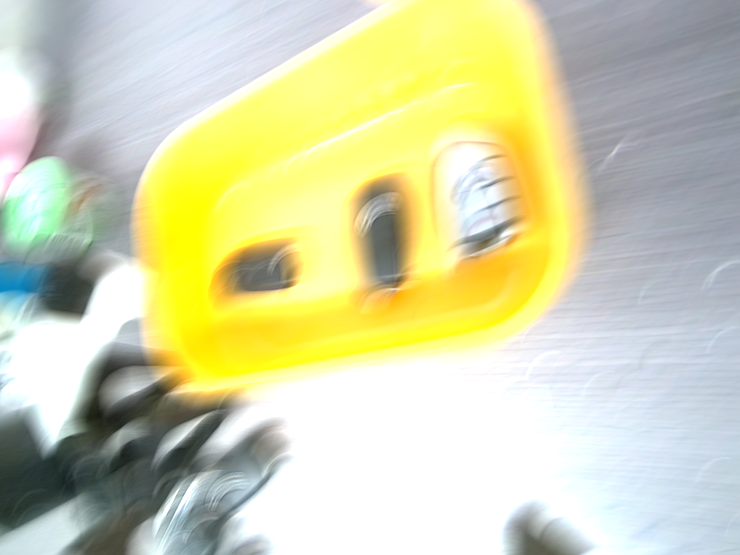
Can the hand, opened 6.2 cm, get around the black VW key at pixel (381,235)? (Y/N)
Y
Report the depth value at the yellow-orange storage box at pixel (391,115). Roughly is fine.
25 cm
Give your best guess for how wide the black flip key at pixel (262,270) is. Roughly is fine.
3 cm
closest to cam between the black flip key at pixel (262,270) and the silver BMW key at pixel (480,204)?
the silver BMW key
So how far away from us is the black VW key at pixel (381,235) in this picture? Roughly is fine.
23 cm
